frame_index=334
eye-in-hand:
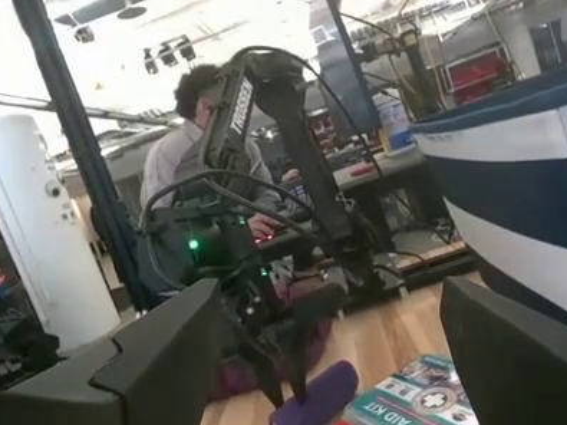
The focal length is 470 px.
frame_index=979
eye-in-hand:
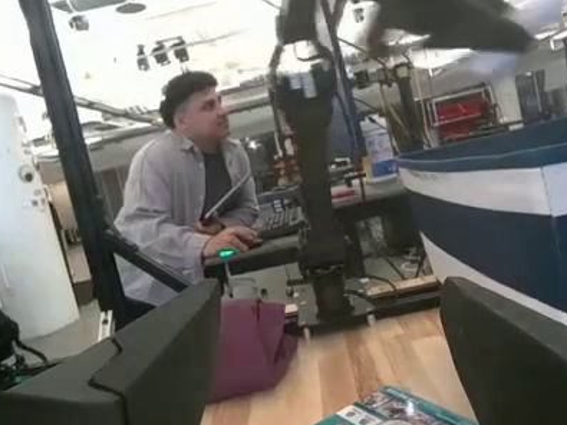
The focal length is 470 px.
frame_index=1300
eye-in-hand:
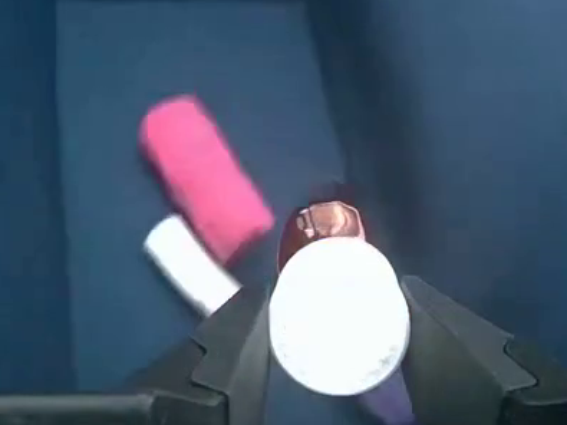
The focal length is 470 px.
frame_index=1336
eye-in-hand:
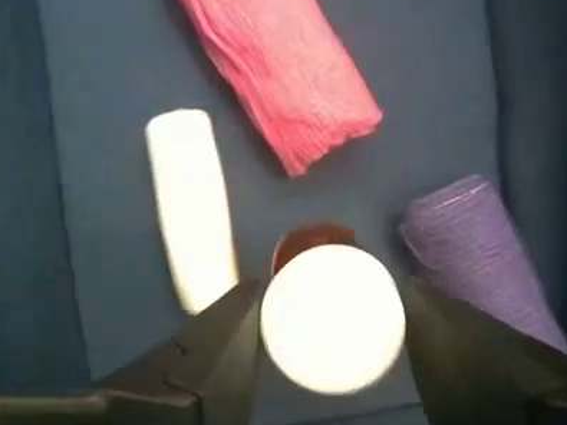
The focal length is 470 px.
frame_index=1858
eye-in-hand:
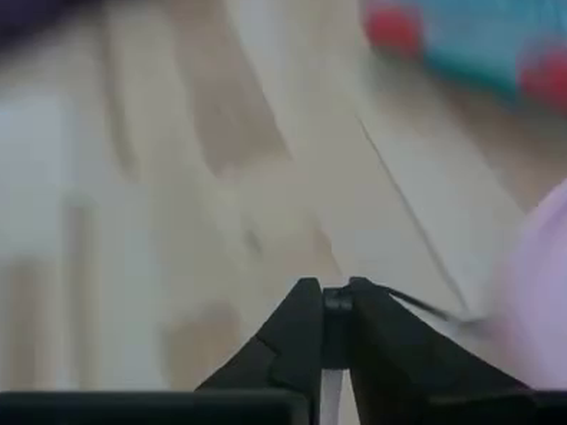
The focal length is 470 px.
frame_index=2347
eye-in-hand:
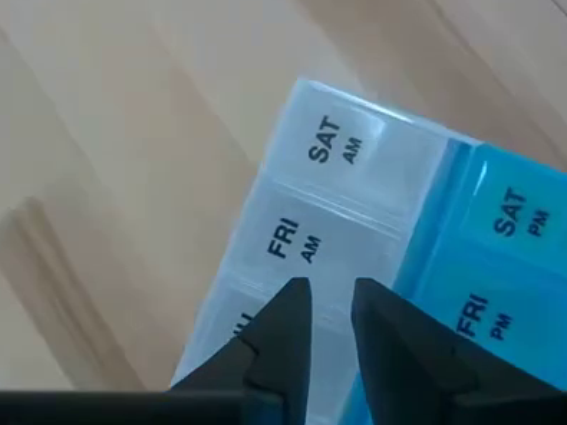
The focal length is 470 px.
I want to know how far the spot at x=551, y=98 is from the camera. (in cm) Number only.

14.0

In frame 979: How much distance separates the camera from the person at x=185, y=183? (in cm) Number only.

136.0

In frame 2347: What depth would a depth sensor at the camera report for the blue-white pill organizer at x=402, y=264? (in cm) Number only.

10.4

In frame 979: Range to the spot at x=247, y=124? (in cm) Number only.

459.7

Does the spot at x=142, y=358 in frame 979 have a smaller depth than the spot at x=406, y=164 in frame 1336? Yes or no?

yes

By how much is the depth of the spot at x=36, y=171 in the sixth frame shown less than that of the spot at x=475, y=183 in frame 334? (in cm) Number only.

26.1

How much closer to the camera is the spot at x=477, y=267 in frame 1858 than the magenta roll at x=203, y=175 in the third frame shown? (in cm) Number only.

8.1

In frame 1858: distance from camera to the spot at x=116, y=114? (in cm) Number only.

31.8

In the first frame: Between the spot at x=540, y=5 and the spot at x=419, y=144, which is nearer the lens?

spot at x=419, y=144

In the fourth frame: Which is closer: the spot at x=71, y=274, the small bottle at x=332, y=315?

small bottle at x=332, y=315

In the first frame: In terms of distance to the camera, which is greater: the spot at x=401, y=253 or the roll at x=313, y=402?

spot at x=401, y=253

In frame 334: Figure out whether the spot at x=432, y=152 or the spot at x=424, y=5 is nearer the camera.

spot at x=432, y=152

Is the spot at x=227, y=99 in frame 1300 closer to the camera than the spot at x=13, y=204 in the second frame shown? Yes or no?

yes

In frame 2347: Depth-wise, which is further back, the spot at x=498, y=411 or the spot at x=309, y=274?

spot at x=309, y=274

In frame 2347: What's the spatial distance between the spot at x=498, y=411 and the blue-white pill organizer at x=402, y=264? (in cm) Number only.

5.9

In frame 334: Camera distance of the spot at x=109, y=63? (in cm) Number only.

465.3

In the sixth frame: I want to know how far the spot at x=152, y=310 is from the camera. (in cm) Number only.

14.2

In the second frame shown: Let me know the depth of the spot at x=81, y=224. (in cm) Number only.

77.5

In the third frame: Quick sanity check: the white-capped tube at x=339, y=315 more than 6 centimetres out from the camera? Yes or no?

yes

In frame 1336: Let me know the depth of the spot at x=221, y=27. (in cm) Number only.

16.8

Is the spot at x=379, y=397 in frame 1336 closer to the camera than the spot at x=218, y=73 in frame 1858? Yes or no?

yes

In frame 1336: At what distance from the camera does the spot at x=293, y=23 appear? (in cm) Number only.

16.9

